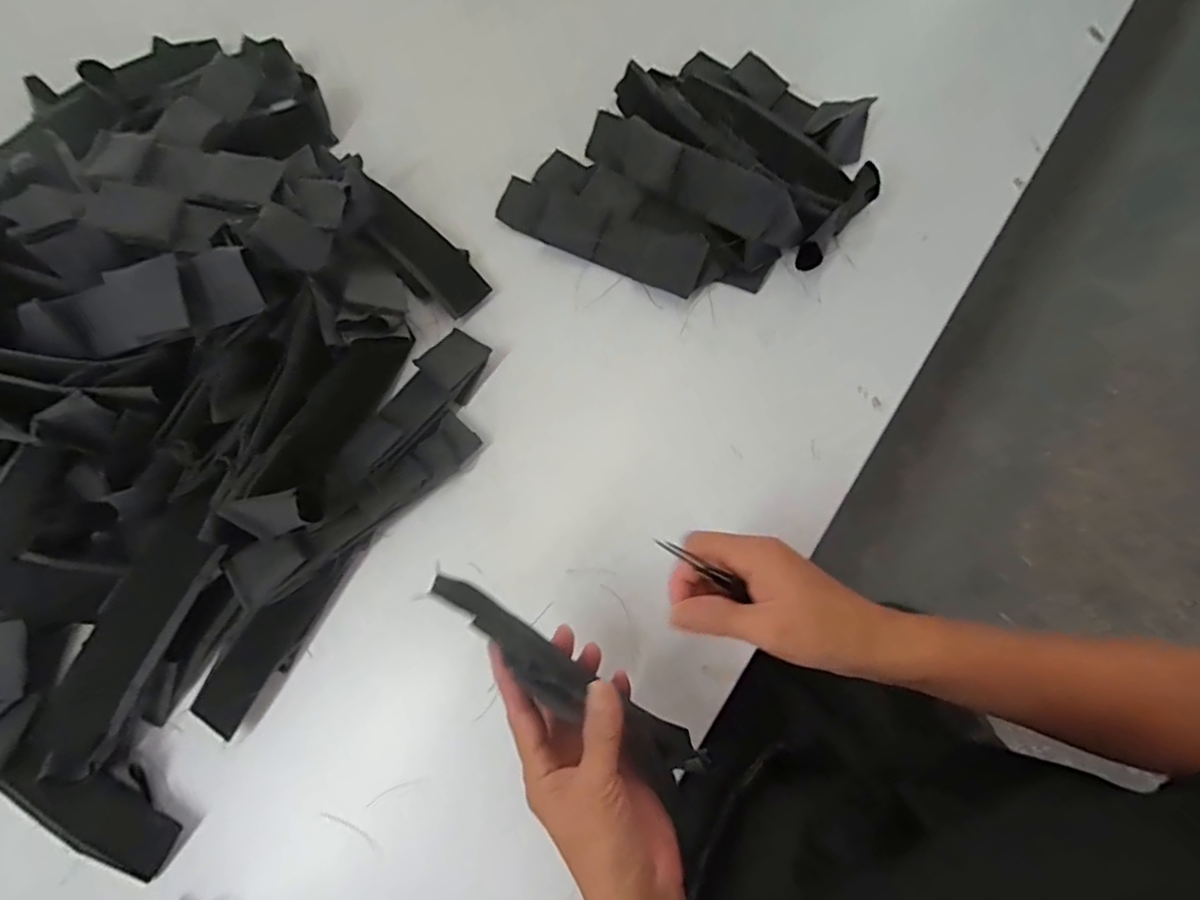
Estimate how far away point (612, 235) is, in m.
0.496
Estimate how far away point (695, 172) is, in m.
0.483
